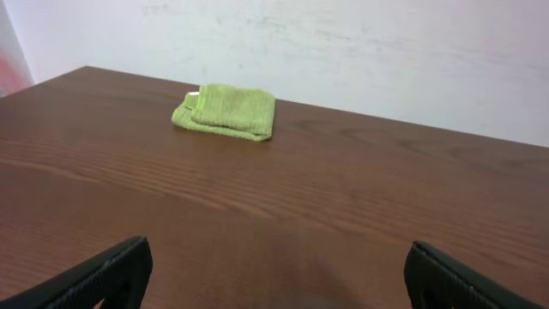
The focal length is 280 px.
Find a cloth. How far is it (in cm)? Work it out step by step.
Pixel: (229, 111)
Edge pixels: (181, 104), (272, 117)
Size in the image = √((272 − 181)² + (117 − 104)²) = 92 px
Physical size ≈ 16.2 cm
Distance = focal length × physical size ÷ size in the image = 280 × 16.2 ÷ 92 = 49.3 cm
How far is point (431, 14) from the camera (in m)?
0.513
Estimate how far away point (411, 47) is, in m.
0.545
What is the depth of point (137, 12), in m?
0.583
